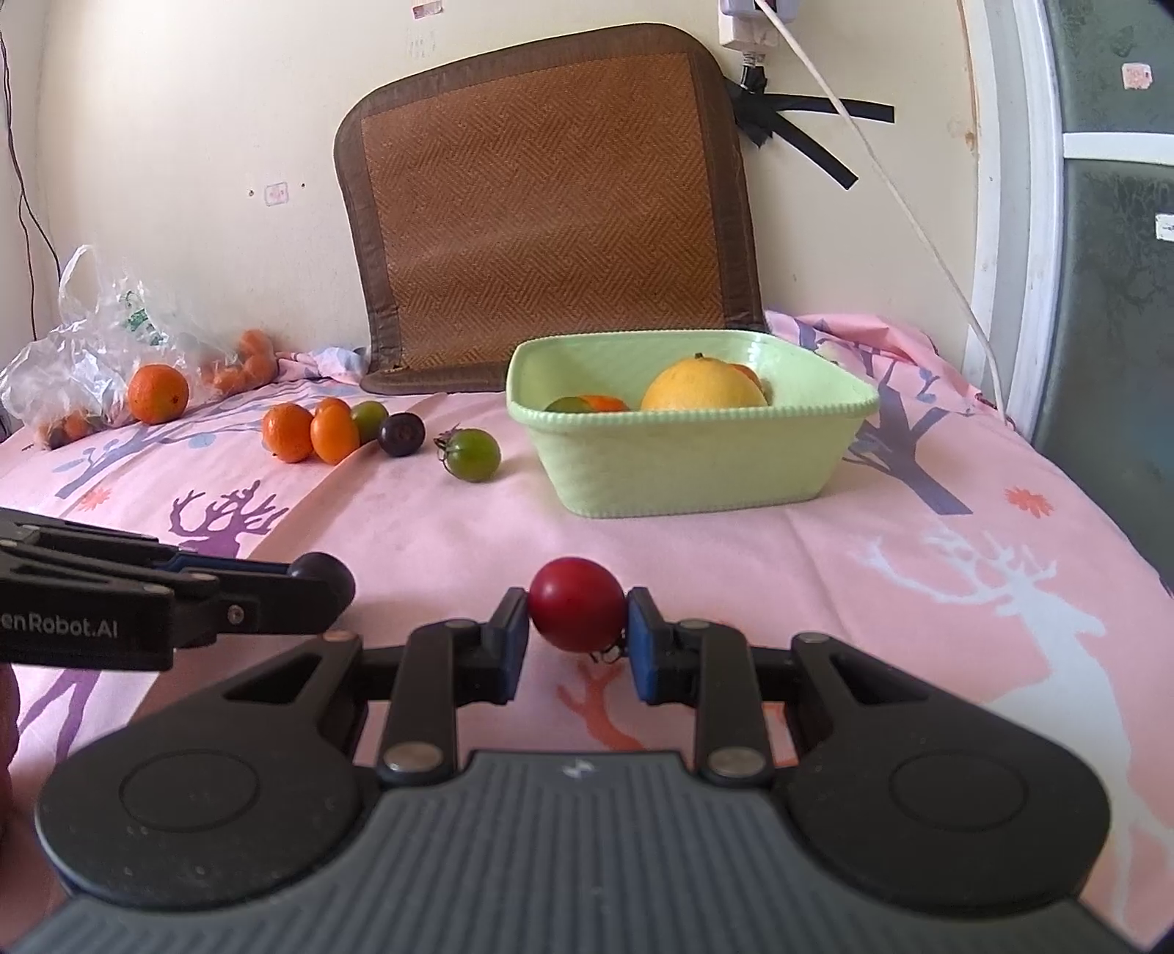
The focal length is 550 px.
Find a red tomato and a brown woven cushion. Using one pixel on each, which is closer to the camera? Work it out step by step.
Red tomato: pixel (577, 604), depth ~ 13.8 cm
Brown woven cushion: pixel (551, 206), depth ~ 46.6 cm
Compare the depths: 13.8 < 46.6
Answer: red tomato
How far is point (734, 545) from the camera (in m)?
0.220
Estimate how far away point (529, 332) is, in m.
0.522
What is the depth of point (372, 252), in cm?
51.5
